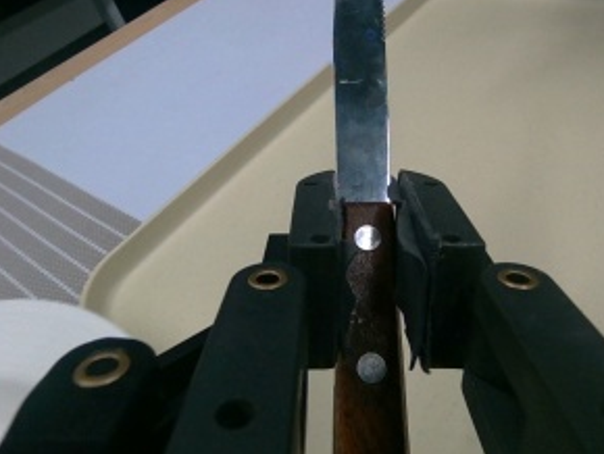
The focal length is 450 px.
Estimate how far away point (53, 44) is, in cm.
151.3
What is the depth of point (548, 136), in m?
0.24
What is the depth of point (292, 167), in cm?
25.3
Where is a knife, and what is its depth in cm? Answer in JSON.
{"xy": [369, 380], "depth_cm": 8.7}
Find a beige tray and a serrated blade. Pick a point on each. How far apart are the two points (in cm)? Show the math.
Beige tray: pixel (584, 94), depth ≈ 25.6 cm
Serrated blade: pixel (361, 46), depth ≈ 10.7 cm
Gap across the image ≈ 14.0 cm
Depth gap = 25.6 − 10.7 = 14.9 cm
Straight-line distance = √(gap across the image² + depth gap²) = √(14.0² + 14.9²) = 20.4 cm
